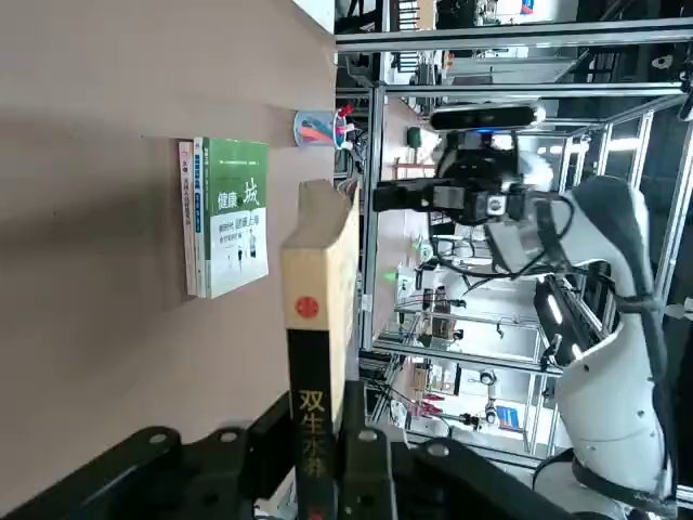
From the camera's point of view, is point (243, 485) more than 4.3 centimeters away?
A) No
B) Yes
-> B
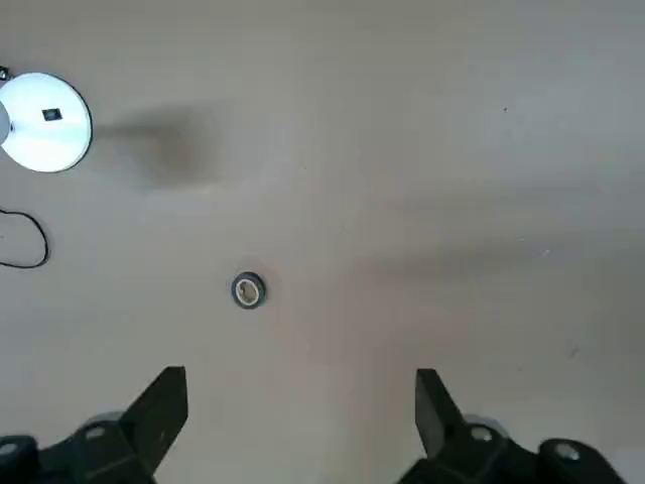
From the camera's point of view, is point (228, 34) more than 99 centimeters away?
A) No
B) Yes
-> A
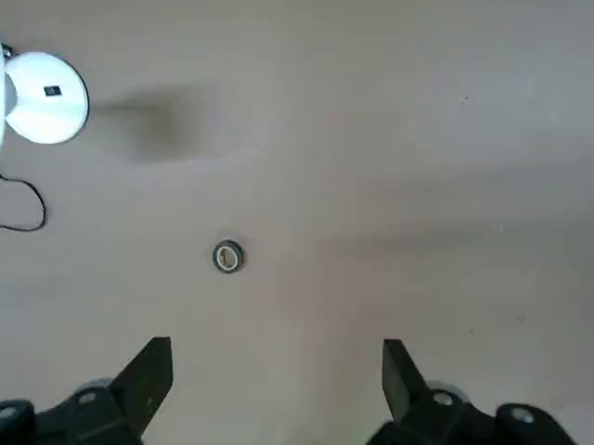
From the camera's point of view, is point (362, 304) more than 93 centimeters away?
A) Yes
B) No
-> B
